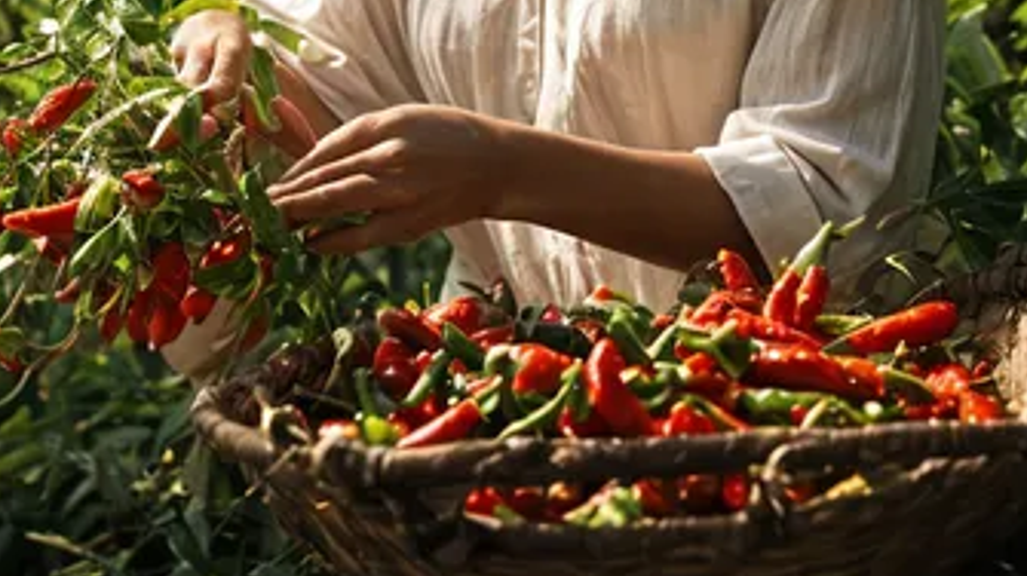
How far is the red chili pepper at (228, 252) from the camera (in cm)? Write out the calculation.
Edge pixels: (200, 262), (250, 241)
Real span ~ 4.4 cm
Span in the image = sqrt((250 - 200)**2 + (262 - 241)**2) = 54 px
Focal length ~ 2730 px
Depth = focal length * real span / span in the image = 2730 * 4.4 / 54 = 222.4 cm
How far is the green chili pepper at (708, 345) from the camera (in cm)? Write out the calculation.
Edge pixels: (672, 349), (752, 349)
Real span ~ 5.6 cm
Span in the image = 752 - 672 = 80 px
Depth = focal length * real span / span in the image = 2730 * 5.6 / 80 = 191.1 cm
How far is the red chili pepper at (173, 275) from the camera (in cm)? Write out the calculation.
Edge pixels: (176, 242), (176, 301)
Real span ~ 4.8 cm
Span in the image = 301 - 242 = 59 px
Depth = focal length * real span / span in the image = 2730 * 4.8 / 59 = 222.1 cm
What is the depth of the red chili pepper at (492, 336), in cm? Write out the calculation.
Edge pixels: (471, 339), (512, 331)
Real span ~ 3.2 cm
Span in the image = sqrt((512 - 471)**2 + (339 - 331)**2) = 42 px
Depth = focal length * real span / span in the image = 2730 * 3.2 / 42 = 208.0 cm
